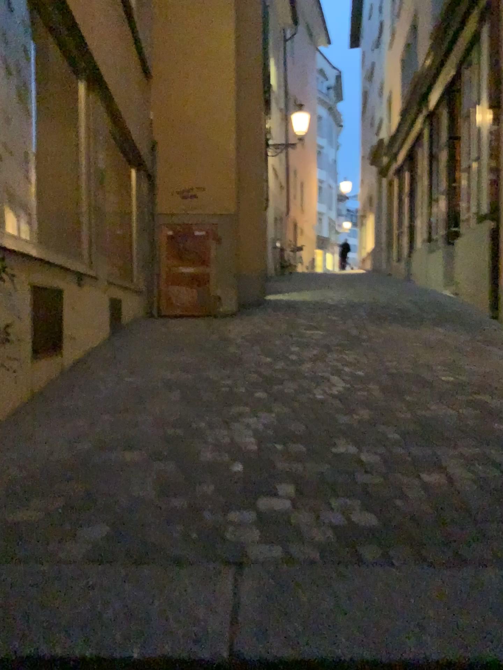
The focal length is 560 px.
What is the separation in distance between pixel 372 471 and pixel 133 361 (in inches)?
98.0

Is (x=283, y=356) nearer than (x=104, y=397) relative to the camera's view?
No

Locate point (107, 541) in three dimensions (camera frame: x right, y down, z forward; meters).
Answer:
(-0.41, 0.61, 1.59)

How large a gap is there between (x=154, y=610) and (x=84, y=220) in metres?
3.98

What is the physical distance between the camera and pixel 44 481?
6.64 ft

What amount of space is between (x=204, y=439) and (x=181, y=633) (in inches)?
52.4

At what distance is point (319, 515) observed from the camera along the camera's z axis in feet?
5.75

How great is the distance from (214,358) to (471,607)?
10.8 ft

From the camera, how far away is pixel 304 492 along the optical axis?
76.3 inches

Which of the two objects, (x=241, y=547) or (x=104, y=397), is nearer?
(x=241, y=547)

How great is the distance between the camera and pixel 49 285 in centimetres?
318

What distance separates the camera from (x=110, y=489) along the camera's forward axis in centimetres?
195

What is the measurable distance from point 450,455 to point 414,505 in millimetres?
548

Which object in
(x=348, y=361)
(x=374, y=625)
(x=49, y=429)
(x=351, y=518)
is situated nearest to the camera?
(x=374, y=625)

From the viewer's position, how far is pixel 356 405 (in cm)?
306

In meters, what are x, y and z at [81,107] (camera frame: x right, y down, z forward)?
(-1.40, -1.82, 4.64)

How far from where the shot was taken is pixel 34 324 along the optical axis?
295 centimetres

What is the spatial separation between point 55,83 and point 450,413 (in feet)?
11.8

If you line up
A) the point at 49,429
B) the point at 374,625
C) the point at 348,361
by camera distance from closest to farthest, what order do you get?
the point at 374,625 < the point at 49,429 < the point at 348,361

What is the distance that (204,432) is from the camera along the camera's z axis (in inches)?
103

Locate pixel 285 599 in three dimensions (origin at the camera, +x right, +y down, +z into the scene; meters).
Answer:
(0.08, 0.63, 1.30)

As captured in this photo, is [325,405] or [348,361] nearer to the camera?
[325,405]

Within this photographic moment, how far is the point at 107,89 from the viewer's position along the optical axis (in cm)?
459
